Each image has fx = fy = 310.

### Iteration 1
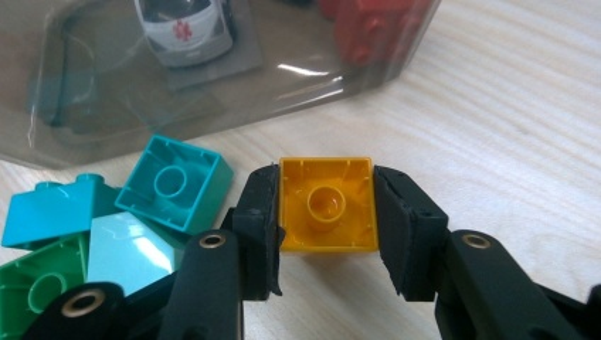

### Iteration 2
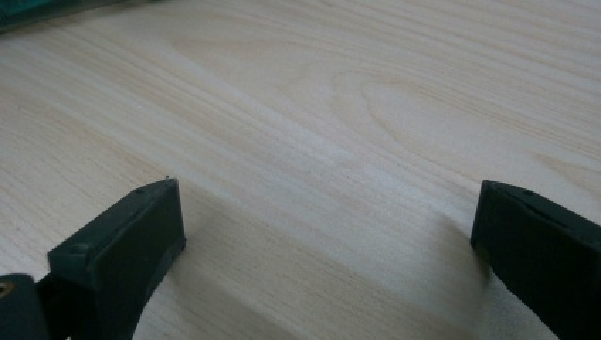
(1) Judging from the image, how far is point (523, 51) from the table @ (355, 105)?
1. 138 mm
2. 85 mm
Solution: 2.
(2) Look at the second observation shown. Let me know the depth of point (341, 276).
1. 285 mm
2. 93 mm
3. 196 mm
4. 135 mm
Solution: 2.
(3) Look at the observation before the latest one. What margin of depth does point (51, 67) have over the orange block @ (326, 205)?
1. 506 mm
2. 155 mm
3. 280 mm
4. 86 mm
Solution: 4.
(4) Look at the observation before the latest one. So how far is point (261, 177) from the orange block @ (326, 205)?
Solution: 21 mm
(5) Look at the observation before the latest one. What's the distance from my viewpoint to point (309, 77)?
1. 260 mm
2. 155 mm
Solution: 2.
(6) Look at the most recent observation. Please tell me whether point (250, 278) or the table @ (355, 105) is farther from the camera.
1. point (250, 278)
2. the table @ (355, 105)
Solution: 2.
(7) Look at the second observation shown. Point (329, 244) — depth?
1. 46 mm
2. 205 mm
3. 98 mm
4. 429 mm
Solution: 3.
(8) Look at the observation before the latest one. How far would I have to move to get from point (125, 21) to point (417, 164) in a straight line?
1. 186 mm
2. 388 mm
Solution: 1.
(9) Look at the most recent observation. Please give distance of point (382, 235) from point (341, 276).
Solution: 19 mm
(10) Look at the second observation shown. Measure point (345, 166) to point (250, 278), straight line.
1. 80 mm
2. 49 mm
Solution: 2.
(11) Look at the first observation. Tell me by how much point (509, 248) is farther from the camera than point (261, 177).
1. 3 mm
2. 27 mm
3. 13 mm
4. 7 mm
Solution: 2.
